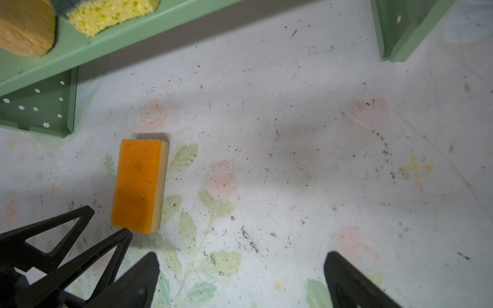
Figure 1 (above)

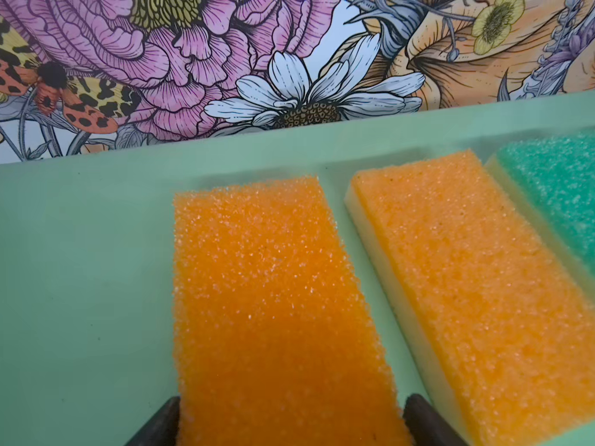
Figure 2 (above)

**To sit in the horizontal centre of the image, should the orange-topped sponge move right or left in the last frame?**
Left.

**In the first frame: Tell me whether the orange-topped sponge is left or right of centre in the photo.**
Left.

